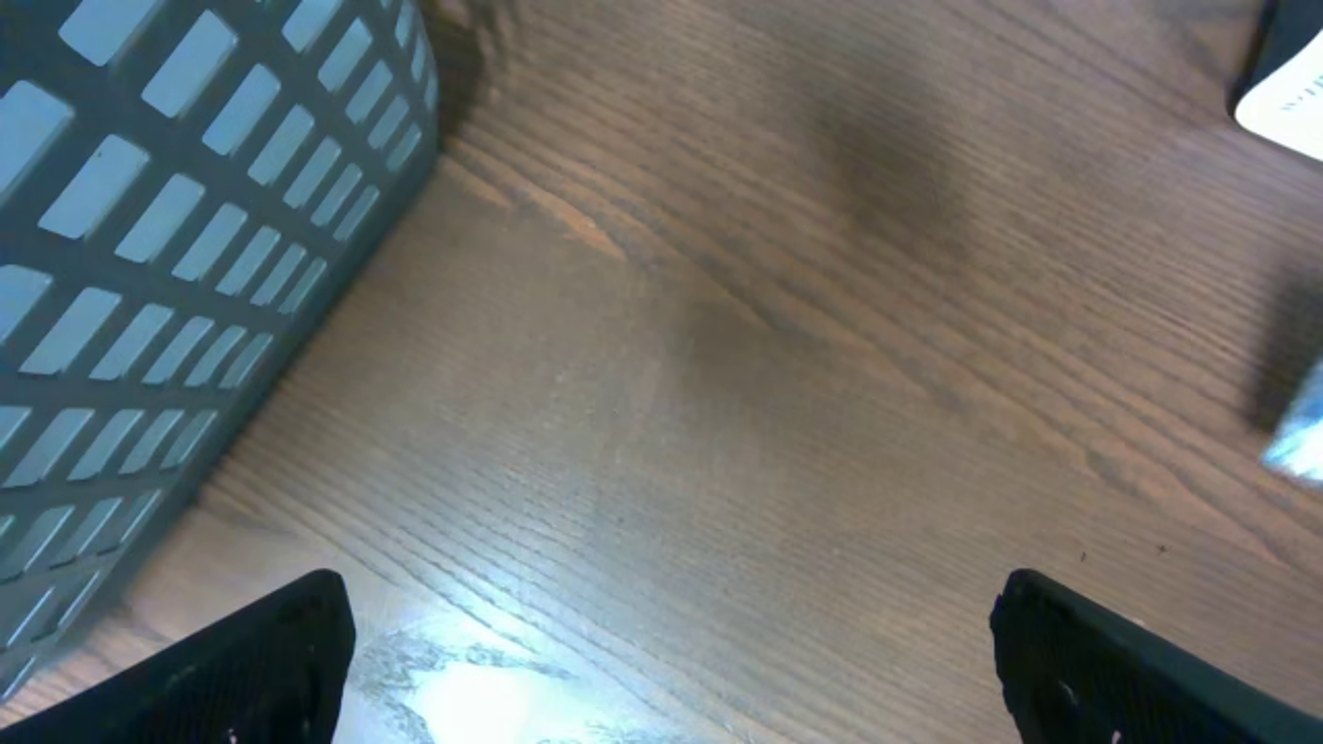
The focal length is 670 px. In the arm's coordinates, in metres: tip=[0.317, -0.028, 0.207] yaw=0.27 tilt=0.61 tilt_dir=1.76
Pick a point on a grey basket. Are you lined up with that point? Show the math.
Grey basket: pixel (218, 125)
Where the gripper would land, going straight down: (637, 519)
Offset right in the picture ≈ -0.116 m
Offset up in the picture ≈ 0.111 m
Picture right, in the arm's axes = (cos(yaw), sin(yaw)) = (cos(0.27), sin(0.27)) = (0.964, 0.267)
Picture up, in the arm's axes = (-sin(yaw), cos(yaw)) = (-0.267, 0.964)
Move = offset right × picture right + offset up × picture up = -0.116 × (0.964, 0.267) + 0.111 × (-0.267, 0.964) = (-0.141, 0.076) m
Goal = tip + move = (0.317, -0.028) + (-0.141, 0.076) = (0.176, 0.048) m
Distance to move = √((-0.141)² + 0.076²) = 0.160 m
Lined up (within 0.02 m)? 0.160 ≥ 0.02, so no
